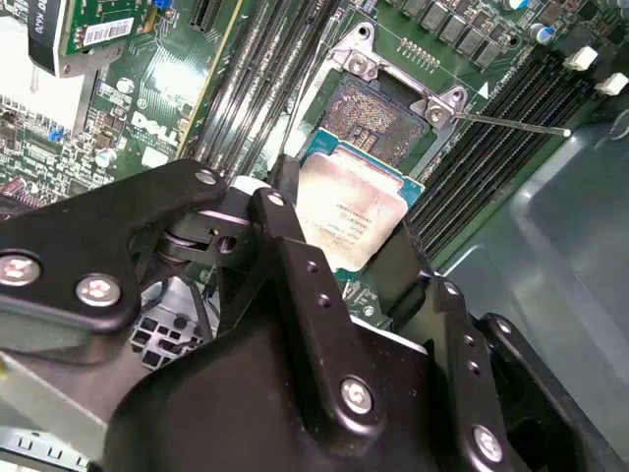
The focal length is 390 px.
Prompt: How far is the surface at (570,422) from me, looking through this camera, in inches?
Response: 3.3 in

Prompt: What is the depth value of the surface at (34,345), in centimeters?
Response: 5.7 cm

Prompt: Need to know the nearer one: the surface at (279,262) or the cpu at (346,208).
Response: the surface at (279,262)

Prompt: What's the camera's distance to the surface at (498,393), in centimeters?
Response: 10.2 cm

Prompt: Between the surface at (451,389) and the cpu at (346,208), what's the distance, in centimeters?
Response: 8.1 cm

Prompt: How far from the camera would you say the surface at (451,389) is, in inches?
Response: 2.9 in

